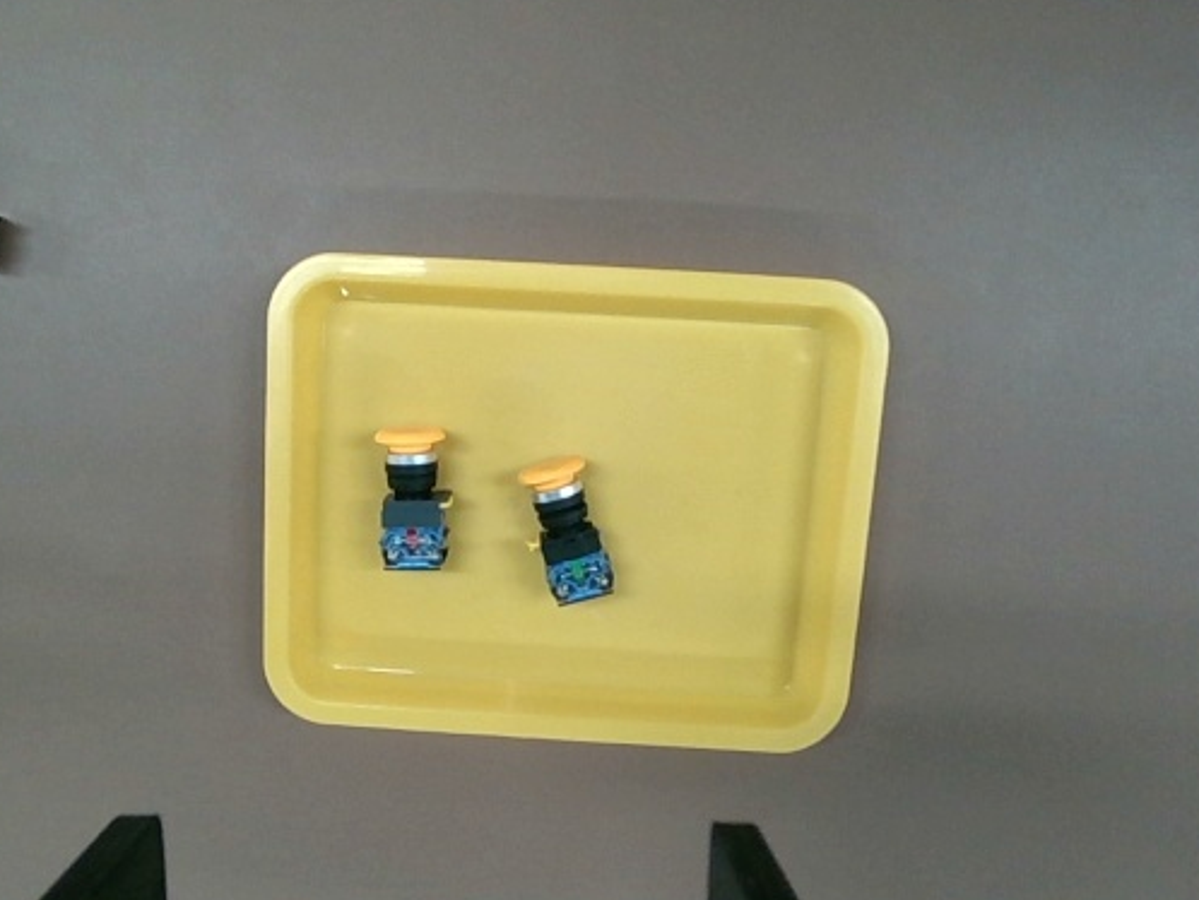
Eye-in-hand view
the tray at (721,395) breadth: 0.33 m
